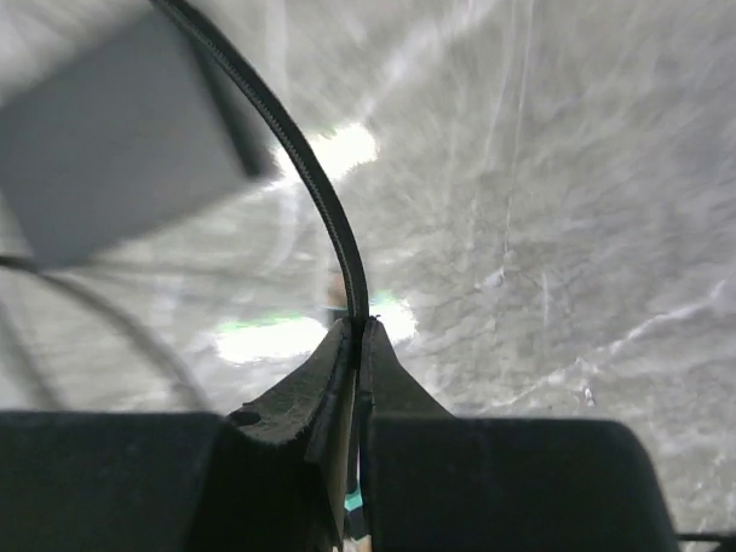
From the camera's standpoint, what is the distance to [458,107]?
23.1cm

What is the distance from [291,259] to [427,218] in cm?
8.3

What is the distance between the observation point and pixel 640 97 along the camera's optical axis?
21.2 cm

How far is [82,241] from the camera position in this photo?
0.903 ft

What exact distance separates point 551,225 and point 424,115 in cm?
8.4

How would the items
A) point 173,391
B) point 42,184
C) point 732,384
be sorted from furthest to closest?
point 173,391 > point 42,184 > point 732,384

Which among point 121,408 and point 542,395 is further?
point 121,408

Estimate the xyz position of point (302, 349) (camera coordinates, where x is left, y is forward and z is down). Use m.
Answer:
(0.040, 0.292, 0.045)

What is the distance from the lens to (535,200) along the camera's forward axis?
0.235 m

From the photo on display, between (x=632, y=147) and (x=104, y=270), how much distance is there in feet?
1.025

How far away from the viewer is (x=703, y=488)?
259 mm

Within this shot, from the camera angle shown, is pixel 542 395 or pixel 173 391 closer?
pixel 542 395

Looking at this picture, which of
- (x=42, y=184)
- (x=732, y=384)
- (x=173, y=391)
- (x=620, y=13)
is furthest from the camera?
(x=173, y=391)

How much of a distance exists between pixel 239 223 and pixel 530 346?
17.8cm

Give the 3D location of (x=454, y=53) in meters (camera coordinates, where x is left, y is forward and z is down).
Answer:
(-0.041, 0.224, -0.106)

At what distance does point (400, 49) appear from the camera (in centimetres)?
22.9

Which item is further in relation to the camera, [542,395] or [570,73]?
[542,395]

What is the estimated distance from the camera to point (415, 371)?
278mm

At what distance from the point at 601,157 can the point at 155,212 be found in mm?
229

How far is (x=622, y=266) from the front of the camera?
0.770 feet

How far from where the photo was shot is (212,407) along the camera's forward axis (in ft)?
1.053

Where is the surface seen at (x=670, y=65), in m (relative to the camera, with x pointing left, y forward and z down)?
(-0.134, 0.206, -0.093)
